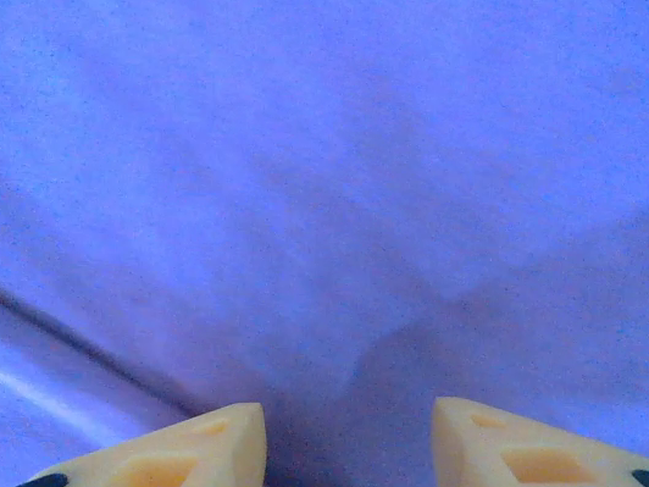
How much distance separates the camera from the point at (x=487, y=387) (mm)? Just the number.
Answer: 102
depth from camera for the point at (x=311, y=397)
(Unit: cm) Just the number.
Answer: 10.0
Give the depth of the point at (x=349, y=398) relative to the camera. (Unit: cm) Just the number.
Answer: 10.1
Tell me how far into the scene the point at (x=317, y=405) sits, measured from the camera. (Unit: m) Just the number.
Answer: 0.101
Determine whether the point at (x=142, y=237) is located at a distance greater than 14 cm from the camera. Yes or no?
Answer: no
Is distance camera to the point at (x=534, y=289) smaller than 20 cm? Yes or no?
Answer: yes
